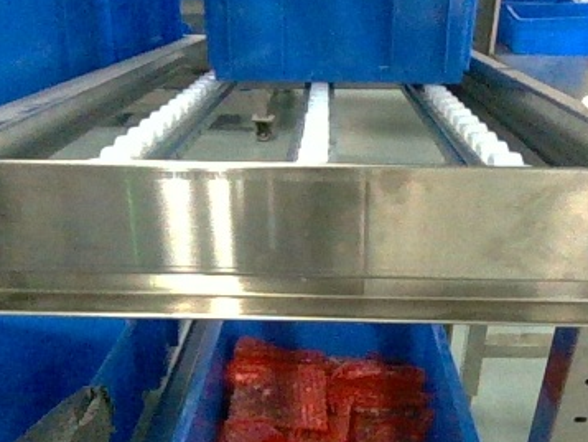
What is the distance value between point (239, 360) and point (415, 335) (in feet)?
0.91

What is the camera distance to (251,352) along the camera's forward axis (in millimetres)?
994

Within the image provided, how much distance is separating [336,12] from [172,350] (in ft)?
2.15

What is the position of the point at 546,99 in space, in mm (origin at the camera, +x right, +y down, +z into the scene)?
(234, -112, 612)

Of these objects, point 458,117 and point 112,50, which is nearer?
point 458,117

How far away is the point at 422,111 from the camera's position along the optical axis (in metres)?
0.74

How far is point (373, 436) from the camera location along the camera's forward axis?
2.932 feet

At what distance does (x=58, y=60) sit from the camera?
0.72m

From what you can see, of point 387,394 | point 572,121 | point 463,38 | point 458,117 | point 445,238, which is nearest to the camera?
point 445,238

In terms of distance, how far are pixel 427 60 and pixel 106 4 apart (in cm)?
41.0

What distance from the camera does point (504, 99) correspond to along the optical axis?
2.378ft

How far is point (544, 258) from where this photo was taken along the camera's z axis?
1.238 feet

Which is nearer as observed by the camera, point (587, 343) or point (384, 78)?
point (587, 343)

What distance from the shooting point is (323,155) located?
49.9 centimetres

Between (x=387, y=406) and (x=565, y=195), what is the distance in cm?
63.8

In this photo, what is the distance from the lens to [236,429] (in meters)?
0.88

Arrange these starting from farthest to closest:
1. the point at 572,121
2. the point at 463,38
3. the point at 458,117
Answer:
the point at 463,38, the point at 458,117, the point at 572,121

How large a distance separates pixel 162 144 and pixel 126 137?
0.129 feet

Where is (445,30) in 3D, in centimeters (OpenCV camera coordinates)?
(18.3, -22.9, 80.5)

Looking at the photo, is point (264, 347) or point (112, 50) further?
point (264, 347)

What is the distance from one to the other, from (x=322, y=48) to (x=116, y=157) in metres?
0.41

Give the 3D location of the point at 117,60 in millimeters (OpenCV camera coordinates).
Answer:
(-234, -213, 899)

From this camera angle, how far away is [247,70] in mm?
849
